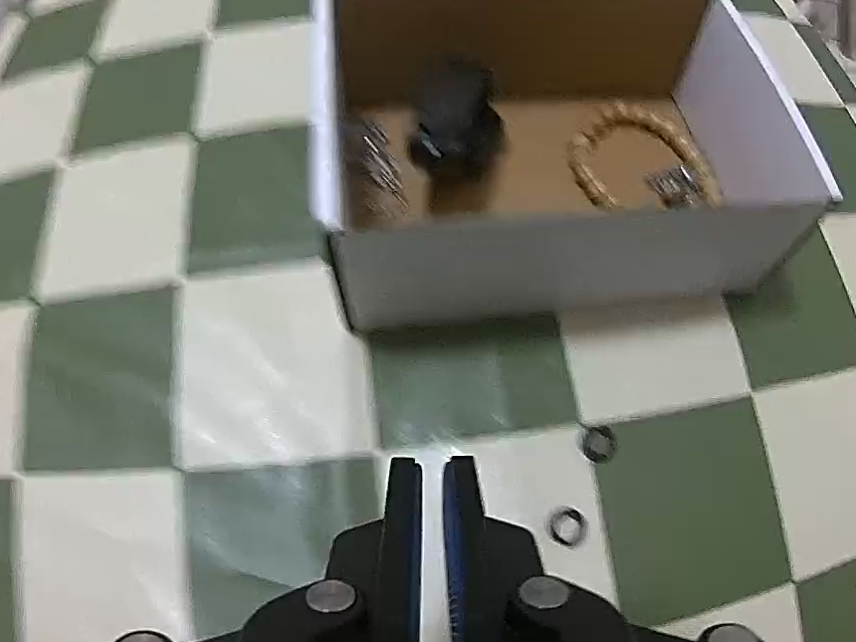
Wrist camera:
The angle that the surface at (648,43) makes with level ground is 86°.
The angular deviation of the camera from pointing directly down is 24°.
